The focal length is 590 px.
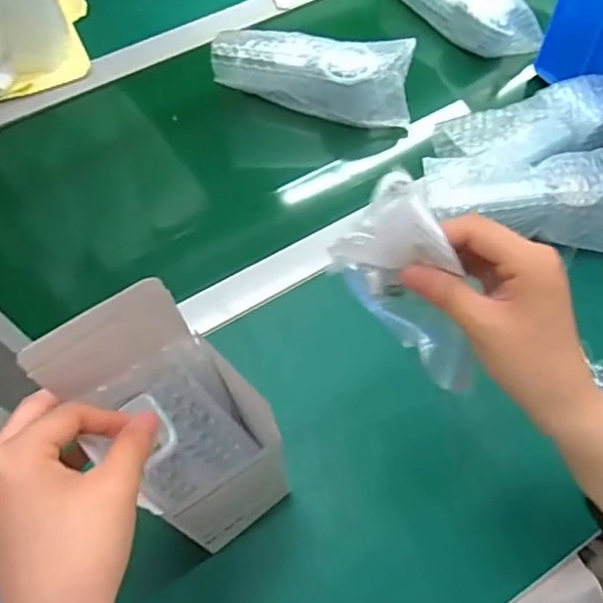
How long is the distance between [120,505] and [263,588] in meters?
0.225

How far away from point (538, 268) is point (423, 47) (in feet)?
1.785

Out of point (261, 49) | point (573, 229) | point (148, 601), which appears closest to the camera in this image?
point (148, 601)

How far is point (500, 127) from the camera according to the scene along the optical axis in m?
0.543

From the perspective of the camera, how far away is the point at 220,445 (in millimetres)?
349

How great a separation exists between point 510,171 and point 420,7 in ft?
0.967

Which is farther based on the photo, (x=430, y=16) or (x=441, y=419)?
(x=430, y=16)

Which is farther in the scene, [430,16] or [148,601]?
[430,16]

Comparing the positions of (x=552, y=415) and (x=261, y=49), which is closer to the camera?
(x=552, y=415)

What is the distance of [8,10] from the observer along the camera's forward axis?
60.0 cm

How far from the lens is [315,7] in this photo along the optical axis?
28.71 inches

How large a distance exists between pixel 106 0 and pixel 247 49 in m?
0.296

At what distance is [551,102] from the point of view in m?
0.552

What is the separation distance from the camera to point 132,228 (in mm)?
935

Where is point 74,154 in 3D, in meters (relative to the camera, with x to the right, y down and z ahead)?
(-0.291, -0.190, 0.757)

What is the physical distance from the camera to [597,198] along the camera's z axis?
0.493 m

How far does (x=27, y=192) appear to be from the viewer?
2.417ft

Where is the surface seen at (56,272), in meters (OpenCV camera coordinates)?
(-0.353, -0.043, 0.859)

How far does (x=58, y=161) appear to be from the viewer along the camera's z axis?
0.745 metres

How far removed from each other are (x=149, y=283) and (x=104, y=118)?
583 millimetres

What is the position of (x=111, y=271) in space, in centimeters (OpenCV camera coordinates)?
(-30.8, -5.0, 96.5)

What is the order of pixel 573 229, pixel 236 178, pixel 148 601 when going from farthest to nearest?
1. pixel 236 178
2. pixel 573 229
3. pixel 148 601

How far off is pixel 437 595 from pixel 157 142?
75.2 cm
